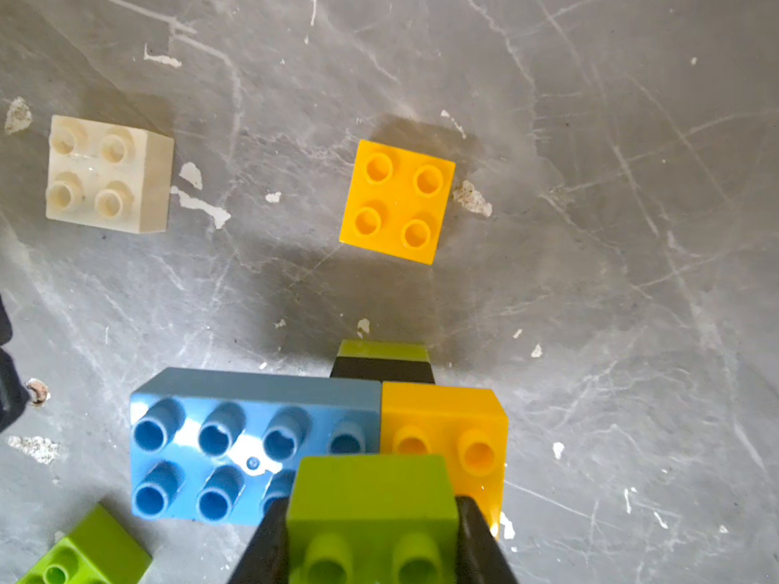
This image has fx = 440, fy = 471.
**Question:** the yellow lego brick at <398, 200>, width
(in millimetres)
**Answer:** 31 millimetres

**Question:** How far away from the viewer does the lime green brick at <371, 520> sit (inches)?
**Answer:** 3.0 inches

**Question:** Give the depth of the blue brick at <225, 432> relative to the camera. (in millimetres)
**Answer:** 114 millimetres

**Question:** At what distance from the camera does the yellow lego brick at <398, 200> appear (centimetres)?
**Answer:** 14.5 centimetres

